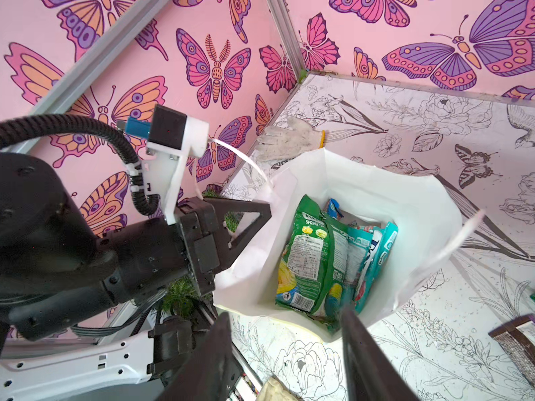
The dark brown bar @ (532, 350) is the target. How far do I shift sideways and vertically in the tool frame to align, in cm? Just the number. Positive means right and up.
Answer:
[33.0, -21.9]
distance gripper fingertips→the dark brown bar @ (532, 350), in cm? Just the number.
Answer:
41.3
